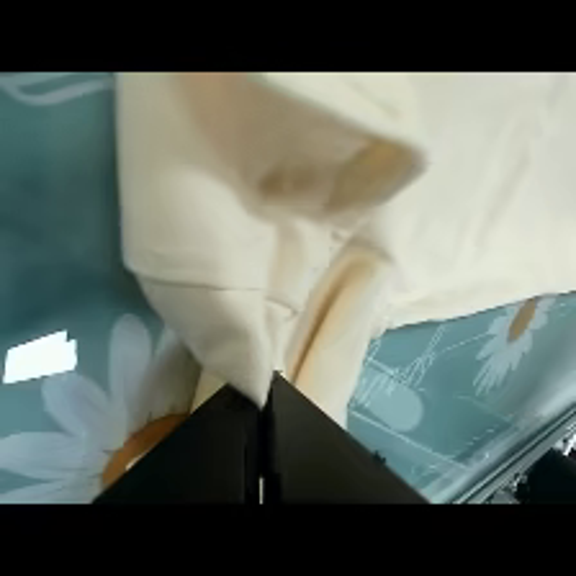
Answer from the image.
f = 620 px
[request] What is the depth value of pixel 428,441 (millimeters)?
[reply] Around 399 mm.
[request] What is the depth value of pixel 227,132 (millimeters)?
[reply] Around 161 mm.
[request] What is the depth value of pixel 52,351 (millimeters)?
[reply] Around 153 mm.
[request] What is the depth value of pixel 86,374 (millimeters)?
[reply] Around 165 mm.
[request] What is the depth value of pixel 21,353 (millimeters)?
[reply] Around 147 mm.
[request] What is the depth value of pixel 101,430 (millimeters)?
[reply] Around 179 mm.
